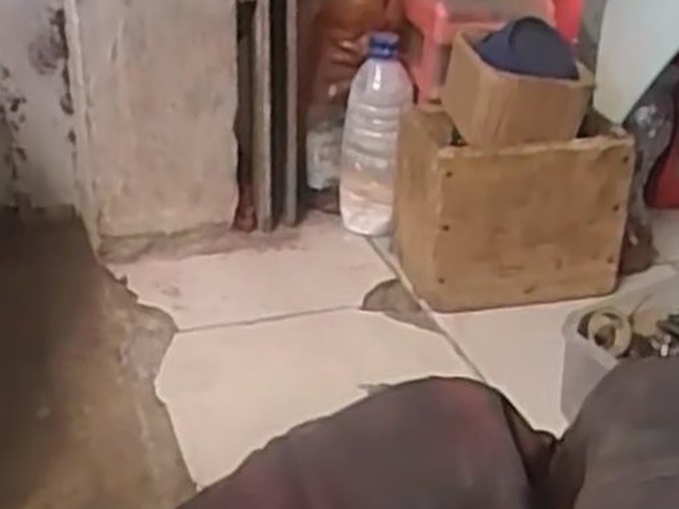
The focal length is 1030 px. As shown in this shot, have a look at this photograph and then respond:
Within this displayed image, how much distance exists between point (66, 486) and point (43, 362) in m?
0.17

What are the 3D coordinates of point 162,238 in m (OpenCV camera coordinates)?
(-0.189, -0.017, 1.091)

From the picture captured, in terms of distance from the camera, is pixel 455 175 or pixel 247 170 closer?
pixel 455 175

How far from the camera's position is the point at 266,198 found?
3.799 ft

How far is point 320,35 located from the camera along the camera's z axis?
1.15m

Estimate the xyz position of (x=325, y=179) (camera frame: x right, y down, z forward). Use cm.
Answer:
(-1.6, -8.6, 117.5)

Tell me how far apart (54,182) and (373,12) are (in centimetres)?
39.6

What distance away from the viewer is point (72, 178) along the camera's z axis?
112.0cm

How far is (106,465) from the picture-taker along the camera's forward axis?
0.80m

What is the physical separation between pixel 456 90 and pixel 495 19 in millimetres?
89

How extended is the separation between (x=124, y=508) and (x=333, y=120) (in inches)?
21.91

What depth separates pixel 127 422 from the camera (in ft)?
2.80

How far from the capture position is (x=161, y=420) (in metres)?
0.85

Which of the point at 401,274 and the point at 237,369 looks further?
the point at 401,274

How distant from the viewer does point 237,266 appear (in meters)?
1.08

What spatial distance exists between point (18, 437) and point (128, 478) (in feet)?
0.34

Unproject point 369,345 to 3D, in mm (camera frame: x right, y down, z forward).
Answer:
(28, 85, 963)

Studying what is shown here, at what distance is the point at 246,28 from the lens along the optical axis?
1.09 m

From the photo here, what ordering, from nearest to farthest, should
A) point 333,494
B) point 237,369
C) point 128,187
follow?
point 333,494 < point 237,369 < point 128,187

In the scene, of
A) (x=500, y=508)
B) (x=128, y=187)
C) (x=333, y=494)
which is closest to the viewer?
(x=500, y=508)

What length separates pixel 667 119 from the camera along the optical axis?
1046 millimetres

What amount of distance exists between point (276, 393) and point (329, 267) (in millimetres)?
243
